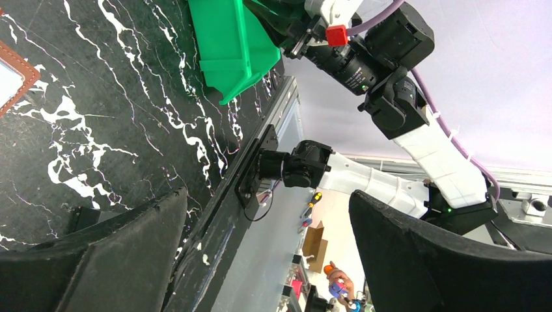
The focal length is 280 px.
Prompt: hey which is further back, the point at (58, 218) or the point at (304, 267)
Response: It would be the point at (304, 267).

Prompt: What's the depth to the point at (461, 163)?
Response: Close to 42.3 cm.

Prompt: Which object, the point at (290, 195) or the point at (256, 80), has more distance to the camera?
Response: the point at (290, 195)

